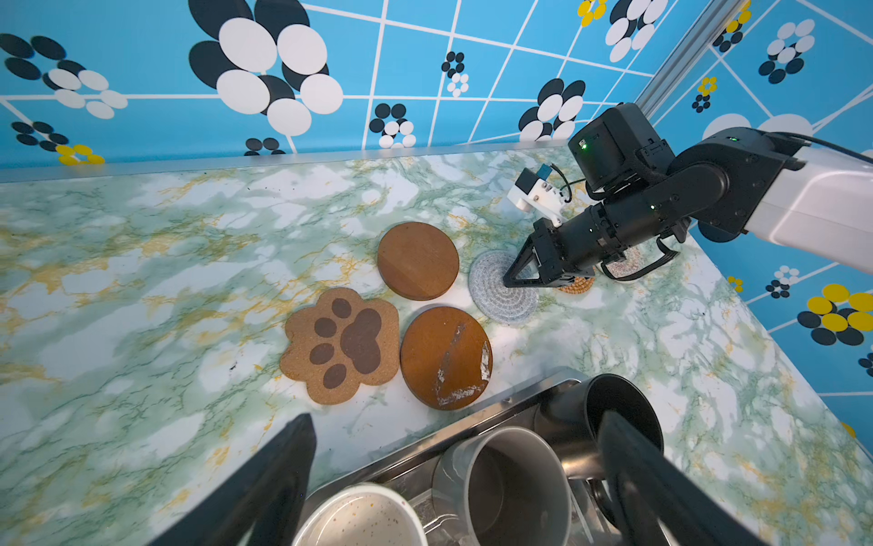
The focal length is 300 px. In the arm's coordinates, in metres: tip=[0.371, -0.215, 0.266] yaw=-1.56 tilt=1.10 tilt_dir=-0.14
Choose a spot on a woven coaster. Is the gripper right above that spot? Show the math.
Woven coaster: at (500, 298)
Where the gripper would land: (382, 466)
Gap right in the image ≈ 0.138 m
Gap up in the image ≈ 0.180 m
Image right, in the arm's axes = (cos(yaw), sin(yaw)) = (cos(-1.56), sin(-1.56)) = (0.011, -1.000)
Image up, in the arm's axes = (-sin(yaw), cos(yaw)) = (1.000, 0.011)
Move = gap right × image right + gap up × image up = 0.138 × (0.011, -1.000) + 0.180 × (1.000, 0.011) = (0.182, -0.136) m
Target = tip + move = (0.371, -0.215) + (0.182, -0.136) = (0.553, -0.351) m
Distance to move = √(0.182² + (-0.136)²) = 0.227 m
Lined up (within 0.02 m)? 0.227 ≥ 0.02, so no
